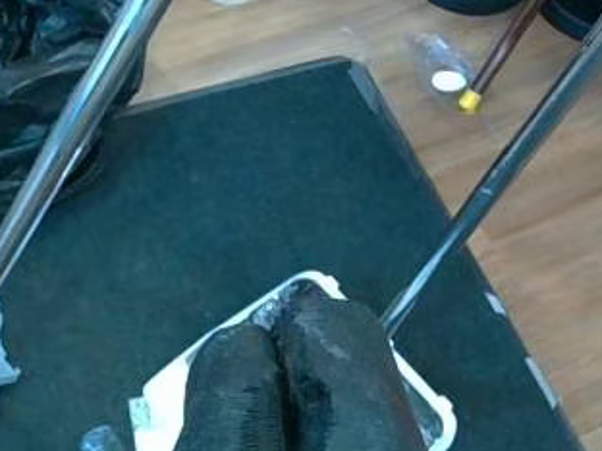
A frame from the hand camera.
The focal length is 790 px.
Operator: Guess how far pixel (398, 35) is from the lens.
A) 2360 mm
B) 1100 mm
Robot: B
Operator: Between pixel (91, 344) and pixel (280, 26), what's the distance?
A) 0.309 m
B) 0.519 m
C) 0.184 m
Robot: B
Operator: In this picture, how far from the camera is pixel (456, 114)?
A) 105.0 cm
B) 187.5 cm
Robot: A
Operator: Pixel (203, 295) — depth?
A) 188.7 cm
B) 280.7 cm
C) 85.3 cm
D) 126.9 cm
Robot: C
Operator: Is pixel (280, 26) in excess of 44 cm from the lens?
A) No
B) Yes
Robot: B
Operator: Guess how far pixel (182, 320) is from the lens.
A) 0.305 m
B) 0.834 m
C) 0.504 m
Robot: B
